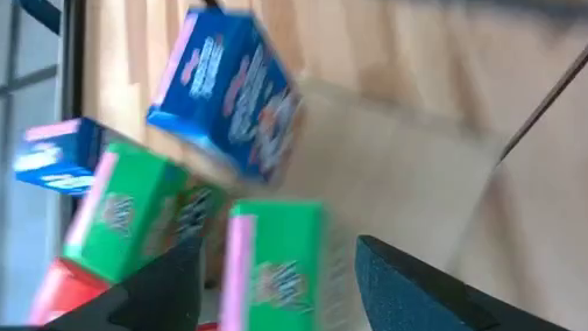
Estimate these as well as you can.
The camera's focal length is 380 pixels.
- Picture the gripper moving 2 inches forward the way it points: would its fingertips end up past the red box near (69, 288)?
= No.
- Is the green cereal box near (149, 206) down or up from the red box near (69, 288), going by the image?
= up
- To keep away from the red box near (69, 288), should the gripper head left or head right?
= right
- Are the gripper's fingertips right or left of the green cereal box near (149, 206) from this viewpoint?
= right
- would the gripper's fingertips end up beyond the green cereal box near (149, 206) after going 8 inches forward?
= Yes.
